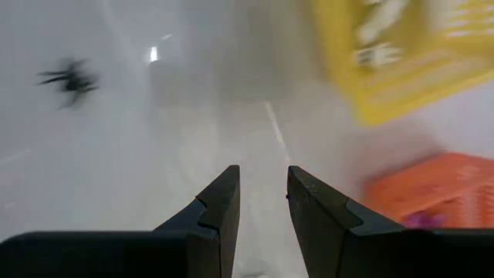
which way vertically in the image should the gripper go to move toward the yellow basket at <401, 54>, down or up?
up

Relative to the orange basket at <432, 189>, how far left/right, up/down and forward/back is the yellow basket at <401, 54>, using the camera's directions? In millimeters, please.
left 29mm, up 102mm, back 7mm

